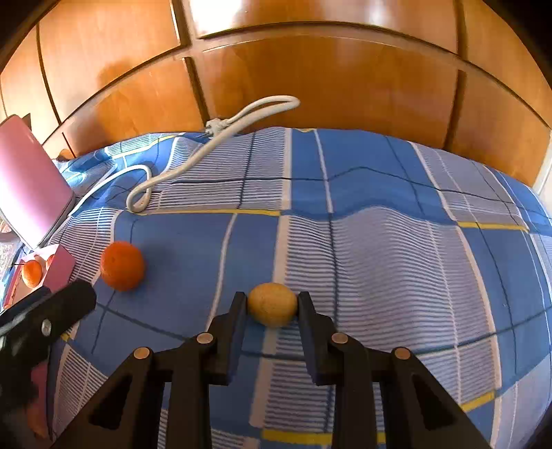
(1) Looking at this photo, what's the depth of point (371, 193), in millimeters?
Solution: 167
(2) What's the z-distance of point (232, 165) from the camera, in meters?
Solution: 0.220
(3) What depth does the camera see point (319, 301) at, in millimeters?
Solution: 125
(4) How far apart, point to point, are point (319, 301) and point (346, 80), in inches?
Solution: 10.6
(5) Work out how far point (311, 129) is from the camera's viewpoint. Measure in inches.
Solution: 10.0
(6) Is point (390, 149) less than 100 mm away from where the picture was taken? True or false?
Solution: False.
